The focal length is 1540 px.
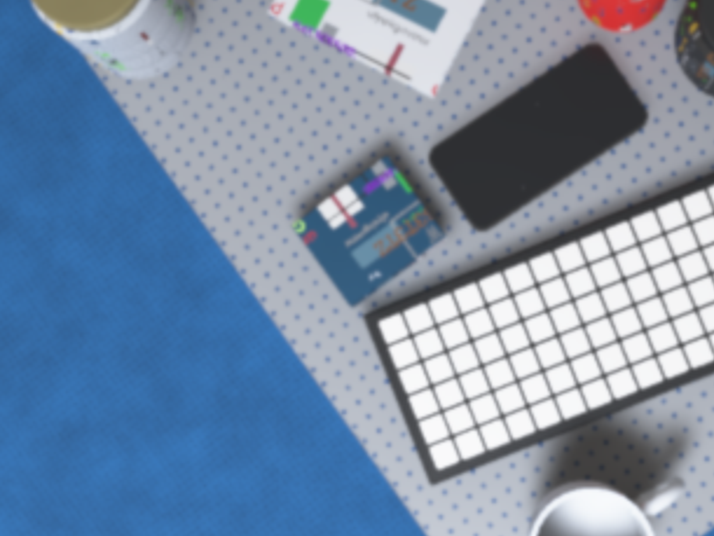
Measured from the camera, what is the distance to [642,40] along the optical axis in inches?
43.31

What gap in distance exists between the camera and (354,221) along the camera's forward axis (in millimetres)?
1084

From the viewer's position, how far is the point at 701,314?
1065 mm

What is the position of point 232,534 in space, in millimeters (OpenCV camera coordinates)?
(-145, 313, 1797)

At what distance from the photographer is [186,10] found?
1.094m

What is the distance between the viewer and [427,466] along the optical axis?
1078 millimetres

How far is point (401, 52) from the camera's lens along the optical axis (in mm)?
1104

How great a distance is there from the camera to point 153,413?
181.6 cm

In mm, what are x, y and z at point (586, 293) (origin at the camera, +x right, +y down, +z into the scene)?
(160, 18, 1077)

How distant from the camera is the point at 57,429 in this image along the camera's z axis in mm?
1826

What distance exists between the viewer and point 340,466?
5.875ft
